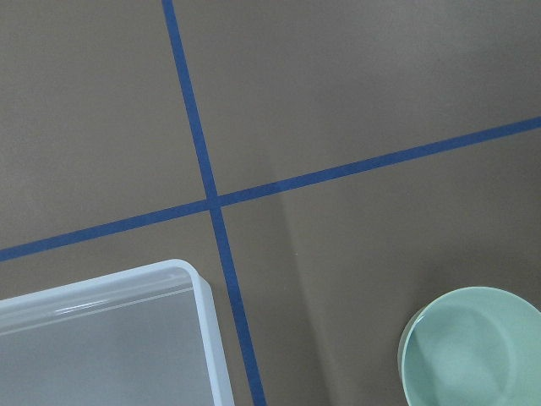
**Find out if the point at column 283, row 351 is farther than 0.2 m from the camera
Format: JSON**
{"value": true}

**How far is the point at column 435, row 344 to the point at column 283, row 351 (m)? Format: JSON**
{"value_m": 0.124}

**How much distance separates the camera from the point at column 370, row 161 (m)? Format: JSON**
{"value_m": 0.350}

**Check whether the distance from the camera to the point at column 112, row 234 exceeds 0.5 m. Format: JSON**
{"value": false}

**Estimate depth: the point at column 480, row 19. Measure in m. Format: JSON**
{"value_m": 0.376}

